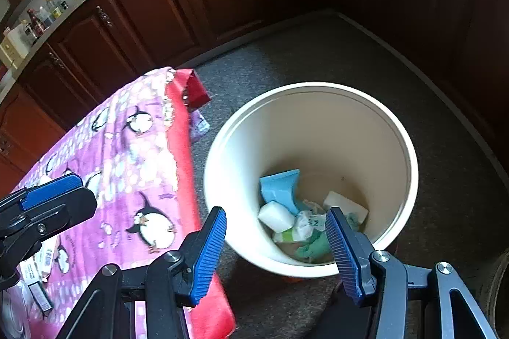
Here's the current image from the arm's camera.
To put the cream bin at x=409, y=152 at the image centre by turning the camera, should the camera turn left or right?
right
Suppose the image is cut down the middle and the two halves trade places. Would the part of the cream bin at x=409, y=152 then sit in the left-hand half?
yes
